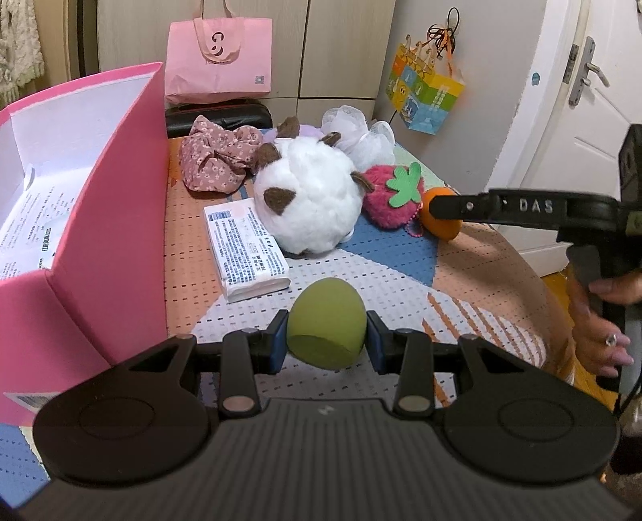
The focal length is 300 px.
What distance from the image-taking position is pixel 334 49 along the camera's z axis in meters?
0.911

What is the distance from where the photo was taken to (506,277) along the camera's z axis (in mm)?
226

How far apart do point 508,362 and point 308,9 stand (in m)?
1.089

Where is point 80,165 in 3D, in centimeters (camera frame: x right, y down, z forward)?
(-27.4, -9.3, 24.4)

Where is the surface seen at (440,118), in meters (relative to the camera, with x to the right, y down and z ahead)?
(0.341, -0.380, 0.768)

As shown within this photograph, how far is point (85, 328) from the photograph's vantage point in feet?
0.178

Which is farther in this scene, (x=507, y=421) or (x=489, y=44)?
(x=489, y=44)

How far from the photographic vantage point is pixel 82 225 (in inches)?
2.33

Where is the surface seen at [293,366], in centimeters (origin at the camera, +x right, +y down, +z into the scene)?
(-1.6, 6.3, 15.1)

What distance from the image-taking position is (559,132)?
0.586 metres

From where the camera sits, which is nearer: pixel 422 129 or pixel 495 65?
pixel 495 65

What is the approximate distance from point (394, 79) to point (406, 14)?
0.327 meters

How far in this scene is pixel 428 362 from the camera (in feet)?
0.260

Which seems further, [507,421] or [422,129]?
[422,129]

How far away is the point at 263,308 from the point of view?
176 millimetres

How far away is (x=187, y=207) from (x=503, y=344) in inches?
10.62

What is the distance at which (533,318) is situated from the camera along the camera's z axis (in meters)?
0.195

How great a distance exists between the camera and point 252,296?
7.08 inches

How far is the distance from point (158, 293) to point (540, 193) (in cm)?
21.7

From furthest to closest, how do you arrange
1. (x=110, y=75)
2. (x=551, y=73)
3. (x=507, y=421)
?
(x=551, y=73) → (x=110, y=75) → (x=507, y=421)

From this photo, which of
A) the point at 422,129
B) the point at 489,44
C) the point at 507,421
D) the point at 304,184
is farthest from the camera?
the point at 422,129

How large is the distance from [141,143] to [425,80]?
2.579 feet

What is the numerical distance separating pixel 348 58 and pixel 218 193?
3.202ft
